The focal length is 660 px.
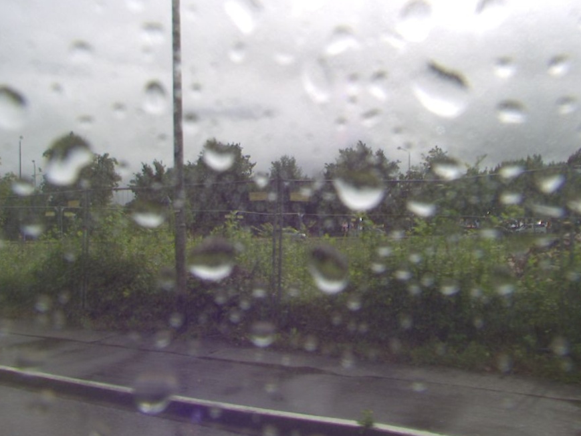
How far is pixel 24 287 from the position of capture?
11.1 meters

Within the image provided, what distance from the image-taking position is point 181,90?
866cm

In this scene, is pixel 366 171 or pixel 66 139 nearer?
pixel 66 139

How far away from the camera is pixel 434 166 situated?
7338 cm

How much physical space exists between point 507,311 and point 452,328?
60cm

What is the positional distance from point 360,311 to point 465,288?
4.25ft

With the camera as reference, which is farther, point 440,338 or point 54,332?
point 54,332

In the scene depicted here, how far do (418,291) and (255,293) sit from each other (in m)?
2.37

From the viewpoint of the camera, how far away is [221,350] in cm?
798

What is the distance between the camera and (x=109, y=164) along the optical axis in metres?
62.0

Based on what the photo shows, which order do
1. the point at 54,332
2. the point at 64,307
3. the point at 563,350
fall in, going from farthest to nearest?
the point at 64,307, the point at 54,332, the point at 563,350

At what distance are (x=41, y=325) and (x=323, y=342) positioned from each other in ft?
14.7

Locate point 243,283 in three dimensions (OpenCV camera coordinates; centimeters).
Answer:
(-69, 90, 933)

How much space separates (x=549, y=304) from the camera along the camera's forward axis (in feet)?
23.5

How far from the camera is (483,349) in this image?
6844mm

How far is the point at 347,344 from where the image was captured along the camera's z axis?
7658 millimetres

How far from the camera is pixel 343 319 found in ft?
26.5

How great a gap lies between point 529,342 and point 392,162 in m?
63.3

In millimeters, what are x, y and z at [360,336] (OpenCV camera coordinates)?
(822, 1360, 7850)

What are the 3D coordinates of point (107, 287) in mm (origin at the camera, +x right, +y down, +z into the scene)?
(-2807, 1032, 9907)

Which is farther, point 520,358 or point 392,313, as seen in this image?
point 392,313

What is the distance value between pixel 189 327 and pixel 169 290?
783mm

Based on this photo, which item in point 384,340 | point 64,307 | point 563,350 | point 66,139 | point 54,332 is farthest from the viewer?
point 66,139
